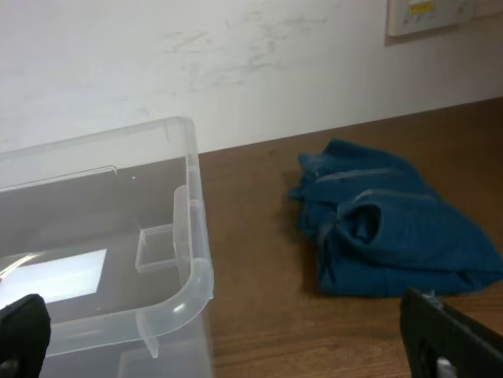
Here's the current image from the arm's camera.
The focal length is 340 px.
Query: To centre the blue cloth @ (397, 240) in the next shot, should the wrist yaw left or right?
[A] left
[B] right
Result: B
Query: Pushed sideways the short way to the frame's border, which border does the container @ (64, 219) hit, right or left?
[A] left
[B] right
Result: A
